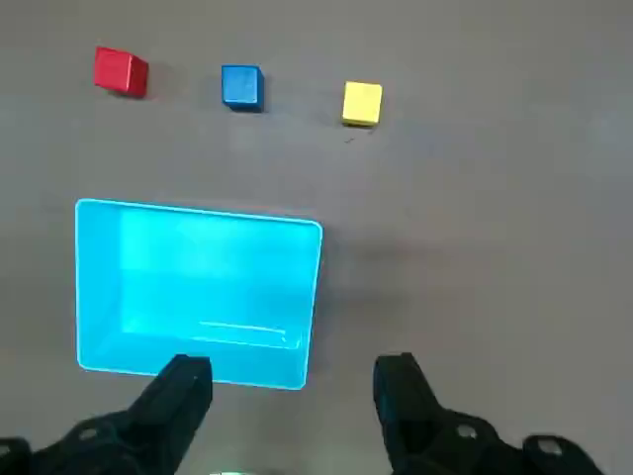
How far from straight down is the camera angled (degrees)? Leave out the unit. 10
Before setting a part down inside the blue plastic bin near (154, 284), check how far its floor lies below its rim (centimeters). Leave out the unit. 9.3
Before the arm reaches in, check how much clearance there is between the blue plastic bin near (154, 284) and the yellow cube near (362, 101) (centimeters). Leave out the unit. 14.7
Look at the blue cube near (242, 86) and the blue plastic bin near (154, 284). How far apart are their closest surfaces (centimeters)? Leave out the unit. 14.8
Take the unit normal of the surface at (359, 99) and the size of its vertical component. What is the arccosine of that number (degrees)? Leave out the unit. 1
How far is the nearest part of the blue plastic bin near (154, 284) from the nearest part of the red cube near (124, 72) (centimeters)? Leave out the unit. 14.5
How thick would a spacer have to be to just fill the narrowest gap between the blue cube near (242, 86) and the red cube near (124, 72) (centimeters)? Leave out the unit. 11.4
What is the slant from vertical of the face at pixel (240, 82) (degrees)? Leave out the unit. 88
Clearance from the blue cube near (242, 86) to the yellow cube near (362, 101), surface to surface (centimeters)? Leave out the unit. 11.0
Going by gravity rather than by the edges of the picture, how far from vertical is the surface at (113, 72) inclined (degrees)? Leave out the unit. 89
